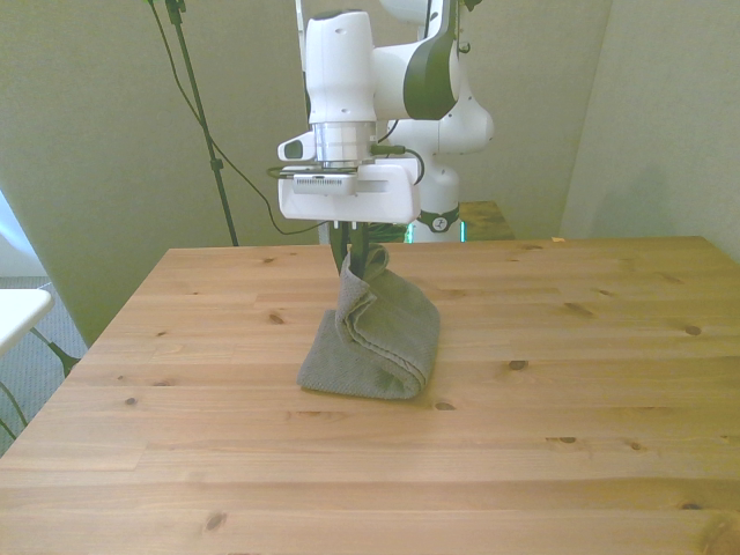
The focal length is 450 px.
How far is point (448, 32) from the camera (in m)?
0.599
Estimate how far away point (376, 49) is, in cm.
61.3
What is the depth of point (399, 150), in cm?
56.7
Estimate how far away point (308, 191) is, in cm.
62.2
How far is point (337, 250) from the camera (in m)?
0.639
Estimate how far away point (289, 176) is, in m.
0.626
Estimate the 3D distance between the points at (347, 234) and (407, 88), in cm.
20.3
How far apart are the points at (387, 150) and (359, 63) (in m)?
0.107
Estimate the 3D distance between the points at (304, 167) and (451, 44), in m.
0.250
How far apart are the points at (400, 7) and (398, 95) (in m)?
0.224
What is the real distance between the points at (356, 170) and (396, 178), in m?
0.055
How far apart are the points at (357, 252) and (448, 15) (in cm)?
34.3
